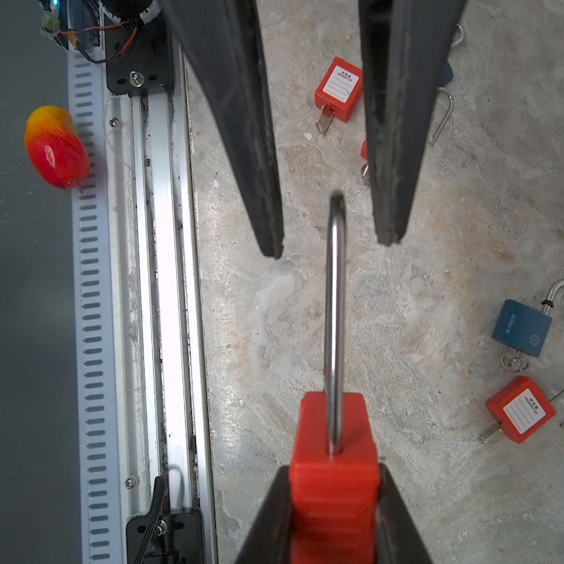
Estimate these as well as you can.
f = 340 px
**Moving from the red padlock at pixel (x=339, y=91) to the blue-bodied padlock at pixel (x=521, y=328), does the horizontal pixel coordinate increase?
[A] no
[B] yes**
B

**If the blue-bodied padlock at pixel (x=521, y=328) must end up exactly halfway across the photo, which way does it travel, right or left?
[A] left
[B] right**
A

